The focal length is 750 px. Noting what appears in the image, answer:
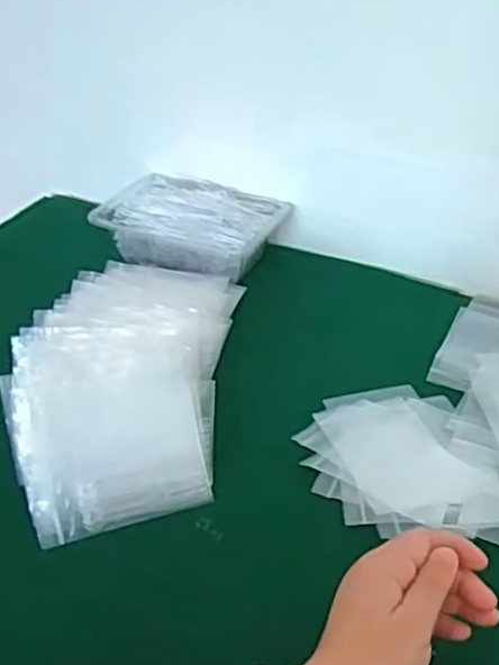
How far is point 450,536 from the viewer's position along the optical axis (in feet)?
1.306

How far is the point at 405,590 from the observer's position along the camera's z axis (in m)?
0.376

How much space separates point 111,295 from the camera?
639 millimetres

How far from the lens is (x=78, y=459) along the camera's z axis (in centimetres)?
50.6

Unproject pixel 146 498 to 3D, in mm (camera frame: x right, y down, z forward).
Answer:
(-72, 116, 517)

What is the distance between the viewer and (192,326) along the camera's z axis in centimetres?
59.5

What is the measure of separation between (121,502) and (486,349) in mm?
354

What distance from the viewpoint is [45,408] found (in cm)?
51.4

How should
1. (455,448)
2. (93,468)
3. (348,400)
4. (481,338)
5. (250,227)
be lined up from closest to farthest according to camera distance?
(93,468) < (455,448) < (348,400) < (481,338) < (250,227)

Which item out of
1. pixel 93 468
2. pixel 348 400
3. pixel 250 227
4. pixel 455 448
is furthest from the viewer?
pixel 250 227

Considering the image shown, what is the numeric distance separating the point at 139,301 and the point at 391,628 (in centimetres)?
35.8

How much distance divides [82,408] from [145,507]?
3.20 inches

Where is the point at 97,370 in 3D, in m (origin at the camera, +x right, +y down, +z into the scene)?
(-0.109, 0.028, 0.544)

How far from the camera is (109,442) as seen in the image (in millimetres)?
513

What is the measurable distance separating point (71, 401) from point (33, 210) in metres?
0.436

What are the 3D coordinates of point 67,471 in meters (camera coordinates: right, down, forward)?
(-0.123, 0.094, 0.504)

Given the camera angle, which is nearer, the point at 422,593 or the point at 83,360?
the point at 422,593

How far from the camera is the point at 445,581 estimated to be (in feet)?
1.249

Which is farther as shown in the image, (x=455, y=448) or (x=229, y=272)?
(x=229, y=272)

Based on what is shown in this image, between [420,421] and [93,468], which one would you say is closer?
[93,468]

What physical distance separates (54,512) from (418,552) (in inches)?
9.83

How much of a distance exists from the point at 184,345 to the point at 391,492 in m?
0.190

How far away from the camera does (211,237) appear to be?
0.738 meters
